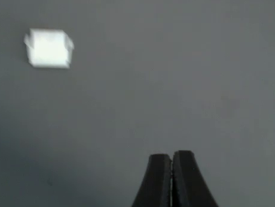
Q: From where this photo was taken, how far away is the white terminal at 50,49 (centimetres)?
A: 25.9 cm
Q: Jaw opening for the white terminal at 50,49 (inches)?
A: 1.3 in
